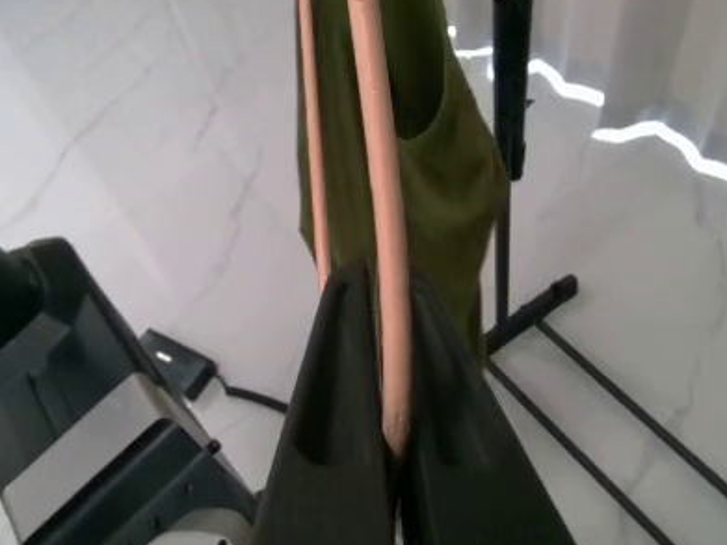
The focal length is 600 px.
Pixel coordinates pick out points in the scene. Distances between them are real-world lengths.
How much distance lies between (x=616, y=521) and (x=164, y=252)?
3.809 feet

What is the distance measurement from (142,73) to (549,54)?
1.304m

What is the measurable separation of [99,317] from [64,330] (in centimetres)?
3.1

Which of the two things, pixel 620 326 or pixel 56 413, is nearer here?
pixel 56 413

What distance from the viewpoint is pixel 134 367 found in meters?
0.451

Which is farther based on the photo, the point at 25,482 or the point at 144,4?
the point at 144,4

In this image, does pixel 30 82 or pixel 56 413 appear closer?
pixel 56 413

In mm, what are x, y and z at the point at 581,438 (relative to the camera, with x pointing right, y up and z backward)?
(394, -303, -1108)

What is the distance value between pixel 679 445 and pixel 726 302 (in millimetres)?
341

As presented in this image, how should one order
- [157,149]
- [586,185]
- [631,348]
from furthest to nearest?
[157,149], [586,185], [631,348]

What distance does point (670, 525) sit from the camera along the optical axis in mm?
1009

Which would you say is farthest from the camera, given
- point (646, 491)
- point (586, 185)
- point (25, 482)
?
point (586, 185)

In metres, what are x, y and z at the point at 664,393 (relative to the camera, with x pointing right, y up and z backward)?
(0.564, -0.228, -1.153)

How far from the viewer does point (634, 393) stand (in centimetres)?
115.5

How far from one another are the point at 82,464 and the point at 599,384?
99.9cm

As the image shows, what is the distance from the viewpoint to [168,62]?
2.020m

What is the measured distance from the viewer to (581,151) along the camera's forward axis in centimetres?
154.3

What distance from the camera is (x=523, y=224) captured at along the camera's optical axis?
1.441 metres

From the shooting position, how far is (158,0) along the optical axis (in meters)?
2.280

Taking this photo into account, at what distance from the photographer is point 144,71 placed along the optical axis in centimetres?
201.5

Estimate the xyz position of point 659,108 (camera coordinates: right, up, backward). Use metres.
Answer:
(0.707, 0.393, -1.497)

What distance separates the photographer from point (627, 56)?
1.413 metres

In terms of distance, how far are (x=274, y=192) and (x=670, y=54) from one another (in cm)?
97.7
